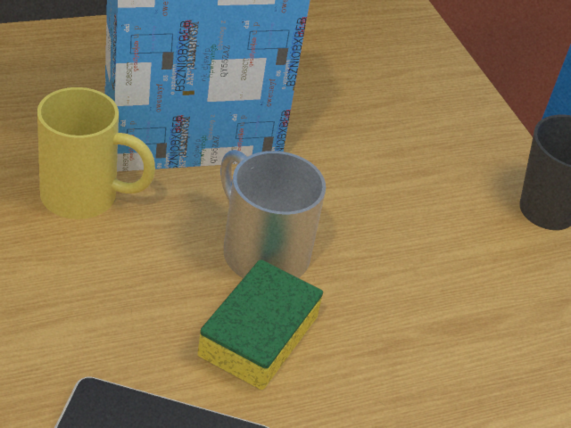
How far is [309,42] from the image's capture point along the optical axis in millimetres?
1191

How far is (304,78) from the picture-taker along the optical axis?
1.141 meters

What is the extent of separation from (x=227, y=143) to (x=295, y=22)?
0.467ft

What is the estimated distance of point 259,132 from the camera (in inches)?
39.52

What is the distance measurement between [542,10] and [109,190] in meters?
2.216

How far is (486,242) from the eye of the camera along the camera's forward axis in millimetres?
994

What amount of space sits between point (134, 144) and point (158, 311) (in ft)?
0.472

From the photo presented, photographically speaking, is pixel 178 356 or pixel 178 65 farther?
pixel 178 65

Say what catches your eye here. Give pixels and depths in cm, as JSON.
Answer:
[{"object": "sponge", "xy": [260, 324], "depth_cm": 84.2}]

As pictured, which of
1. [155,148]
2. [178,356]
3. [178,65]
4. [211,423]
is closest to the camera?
[211,423]

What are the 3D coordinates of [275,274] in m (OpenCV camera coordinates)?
(-0.009, 0.050, 0.883)

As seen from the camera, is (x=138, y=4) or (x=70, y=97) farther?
(x=70, y=97)

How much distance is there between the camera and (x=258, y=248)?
889 mm

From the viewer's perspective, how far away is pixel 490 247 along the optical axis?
0.990 metres

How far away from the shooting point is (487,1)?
2909 mm

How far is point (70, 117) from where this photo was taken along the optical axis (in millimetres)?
944

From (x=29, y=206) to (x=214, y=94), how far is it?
0.193m

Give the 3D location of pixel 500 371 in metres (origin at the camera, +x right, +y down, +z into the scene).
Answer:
(0.179, 0.131, 0.884)
